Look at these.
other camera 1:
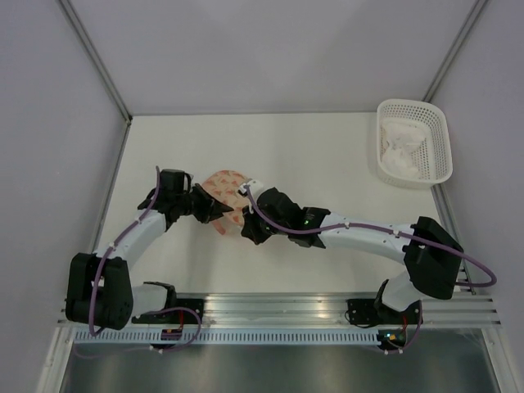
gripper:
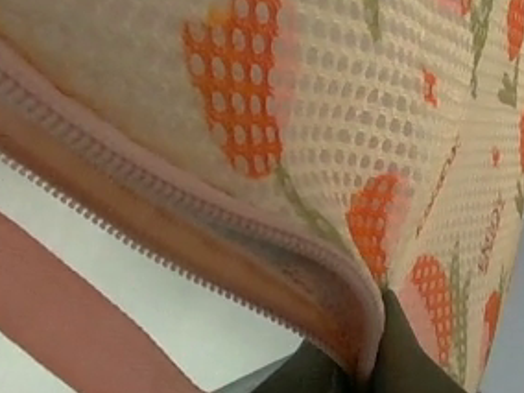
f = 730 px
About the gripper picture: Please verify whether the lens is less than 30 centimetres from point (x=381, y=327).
Yes
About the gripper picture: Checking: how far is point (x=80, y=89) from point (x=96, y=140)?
0.6 centimetres
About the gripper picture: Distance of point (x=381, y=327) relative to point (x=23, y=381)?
20.6 centimetres
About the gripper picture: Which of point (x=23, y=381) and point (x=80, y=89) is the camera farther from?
Point (x=23, y=381)
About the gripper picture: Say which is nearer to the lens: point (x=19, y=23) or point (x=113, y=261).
Point (x=19, y=23)
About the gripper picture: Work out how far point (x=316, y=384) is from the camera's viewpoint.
9.4 centimetres
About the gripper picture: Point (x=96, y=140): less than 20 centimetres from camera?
Yes
